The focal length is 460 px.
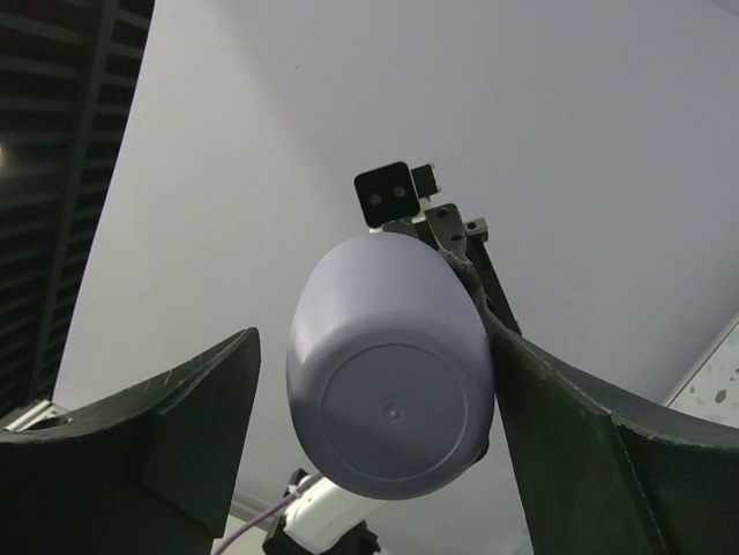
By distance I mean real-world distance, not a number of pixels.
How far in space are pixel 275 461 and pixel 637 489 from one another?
0.88 meters

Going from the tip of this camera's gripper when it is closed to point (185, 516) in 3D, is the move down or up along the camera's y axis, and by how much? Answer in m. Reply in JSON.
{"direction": "down", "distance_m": 0.031}

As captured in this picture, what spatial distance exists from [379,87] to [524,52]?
193mm

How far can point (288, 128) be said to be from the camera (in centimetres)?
64.6

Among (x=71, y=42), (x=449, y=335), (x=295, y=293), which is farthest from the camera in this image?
(x=71, y=42)

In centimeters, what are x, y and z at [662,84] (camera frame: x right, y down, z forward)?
(36.3, -25.5, 57.4)

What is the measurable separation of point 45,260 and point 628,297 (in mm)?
2596

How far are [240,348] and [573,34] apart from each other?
2.034 ft

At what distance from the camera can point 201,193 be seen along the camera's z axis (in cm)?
69.2

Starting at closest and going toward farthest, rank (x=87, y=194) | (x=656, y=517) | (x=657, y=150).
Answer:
(x=656, y=517) < (x=657, y=150) < (x=87, y=194)

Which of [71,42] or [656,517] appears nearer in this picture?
[656,517]

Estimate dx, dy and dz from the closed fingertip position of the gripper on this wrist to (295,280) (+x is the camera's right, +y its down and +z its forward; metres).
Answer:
(-0.131, -0.024, 0.572)

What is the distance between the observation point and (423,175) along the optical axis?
0.33 m

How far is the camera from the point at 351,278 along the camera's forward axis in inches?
5.62

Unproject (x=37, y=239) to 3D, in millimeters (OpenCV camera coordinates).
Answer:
(-1647, -215, 2166)

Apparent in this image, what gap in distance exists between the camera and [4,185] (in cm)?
190.0

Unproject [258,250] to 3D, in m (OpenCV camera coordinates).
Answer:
(-0.189, -0.054, 0.712)

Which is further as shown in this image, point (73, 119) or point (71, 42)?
point (73, 119)

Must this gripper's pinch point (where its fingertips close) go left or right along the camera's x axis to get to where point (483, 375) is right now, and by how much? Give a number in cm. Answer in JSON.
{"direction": "right", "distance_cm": 2.9}

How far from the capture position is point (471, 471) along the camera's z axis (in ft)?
2.65

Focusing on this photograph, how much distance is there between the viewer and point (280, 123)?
25.38 inches

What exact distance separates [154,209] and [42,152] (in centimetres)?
178.1

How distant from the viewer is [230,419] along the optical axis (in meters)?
0.12

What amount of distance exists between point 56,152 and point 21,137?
17.9 cm

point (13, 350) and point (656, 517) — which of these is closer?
point (656, 517)

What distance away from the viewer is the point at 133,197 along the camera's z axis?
2.319 feet

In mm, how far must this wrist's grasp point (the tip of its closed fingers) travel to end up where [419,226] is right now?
160
